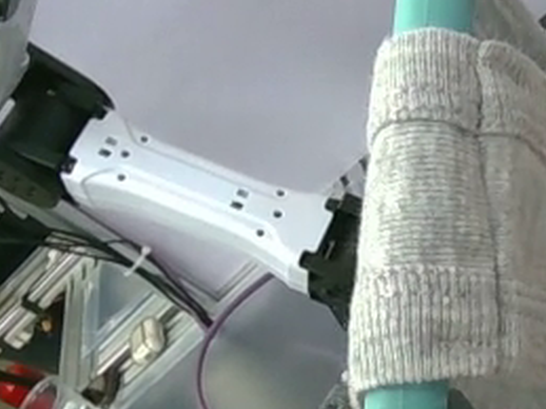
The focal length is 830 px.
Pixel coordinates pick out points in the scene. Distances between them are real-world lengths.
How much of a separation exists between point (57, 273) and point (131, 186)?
32.90 inches

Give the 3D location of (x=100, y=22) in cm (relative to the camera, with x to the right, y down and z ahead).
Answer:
(-15.7, -16.8, 82.7)

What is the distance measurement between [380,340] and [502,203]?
0.094ft

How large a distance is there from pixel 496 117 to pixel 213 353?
32.62 inches

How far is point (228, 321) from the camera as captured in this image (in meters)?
0.945

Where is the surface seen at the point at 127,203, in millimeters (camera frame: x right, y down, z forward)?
(-103, 1, 629)

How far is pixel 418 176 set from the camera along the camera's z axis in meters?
0.119

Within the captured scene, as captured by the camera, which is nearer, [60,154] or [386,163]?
[386,163]

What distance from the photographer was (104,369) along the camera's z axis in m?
1.110

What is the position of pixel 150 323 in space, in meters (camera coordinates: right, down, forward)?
(-0.148, 0.148, 1.047)

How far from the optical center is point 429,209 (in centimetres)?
11.6

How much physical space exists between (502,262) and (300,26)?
0.755 metres

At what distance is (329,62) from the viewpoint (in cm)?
87.0

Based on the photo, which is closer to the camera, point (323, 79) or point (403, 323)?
point (403, 323)

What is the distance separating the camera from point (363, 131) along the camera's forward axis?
0.917m

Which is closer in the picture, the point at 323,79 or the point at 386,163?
the point at 386,163

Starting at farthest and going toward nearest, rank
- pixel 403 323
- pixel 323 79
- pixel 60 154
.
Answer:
pixel 323 79 → pixel 60 154 → pixel 403 323

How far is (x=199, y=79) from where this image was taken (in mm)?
865

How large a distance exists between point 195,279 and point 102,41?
0.286 metres

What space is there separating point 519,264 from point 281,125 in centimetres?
79.0

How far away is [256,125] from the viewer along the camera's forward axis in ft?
2.950

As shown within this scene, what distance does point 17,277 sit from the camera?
1.523 m

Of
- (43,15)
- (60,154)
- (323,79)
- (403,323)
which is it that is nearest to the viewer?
(403,323)
